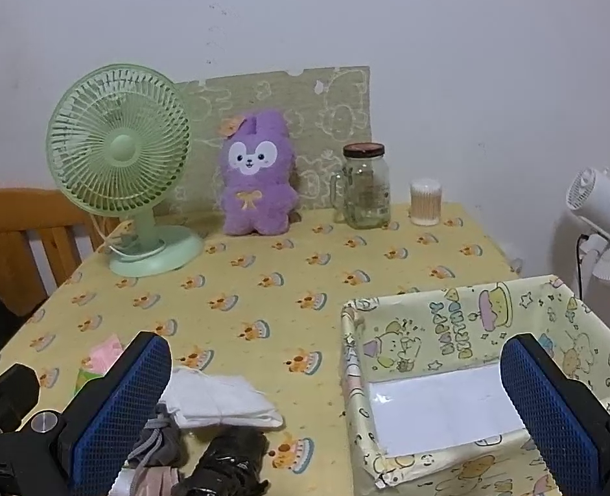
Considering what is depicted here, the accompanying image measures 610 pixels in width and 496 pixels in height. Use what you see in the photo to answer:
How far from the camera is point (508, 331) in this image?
0.317m

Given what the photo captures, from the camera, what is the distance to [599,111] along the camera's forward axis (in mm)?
677

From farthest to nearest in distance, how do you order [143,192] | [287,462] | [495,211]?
[495,211]
[143,192]
[287,462]

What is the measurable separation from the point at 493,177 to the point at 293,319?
0.548 meters

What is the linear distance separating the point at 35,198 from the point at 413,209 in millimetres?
835

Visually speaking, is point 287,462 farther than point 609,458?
Yes

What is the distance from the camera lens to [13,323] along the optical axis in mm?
832

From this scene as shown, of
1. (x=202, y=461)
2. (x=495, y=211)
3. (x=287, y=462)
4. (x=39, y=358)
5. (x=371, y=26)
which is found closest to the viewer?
(x=202, y=461)

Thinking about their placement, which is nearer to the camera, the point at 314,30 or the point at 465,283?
the point at 465,283

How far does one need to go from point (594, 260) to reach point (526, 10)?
0.534m

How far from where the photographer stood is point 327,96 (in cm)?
71.0

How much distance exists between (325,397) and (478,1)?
735mm

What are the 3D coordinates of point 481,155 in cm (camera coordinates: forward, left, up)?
(73.9, -35.6, 18.6)

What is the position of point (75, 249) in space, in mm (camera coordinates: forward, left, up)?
(848, 552, -12)

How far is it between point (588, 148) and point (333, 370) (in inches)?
30.43

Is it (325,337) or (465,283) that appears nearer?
(325,337)

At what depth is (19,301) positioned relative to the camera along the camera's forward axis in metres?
0.904

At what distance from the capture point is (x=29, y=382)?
0.126 meters

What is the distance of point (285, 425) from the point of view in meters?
0.321

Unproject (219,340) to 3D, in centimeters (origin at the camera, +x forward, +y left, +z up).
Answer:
(44.0, 9.8, -10.5)

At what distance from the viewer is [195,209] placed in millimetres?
811

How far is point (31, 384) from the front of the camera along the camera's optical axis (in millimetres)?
127

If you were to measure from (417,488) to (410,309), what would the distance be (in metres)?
0.157
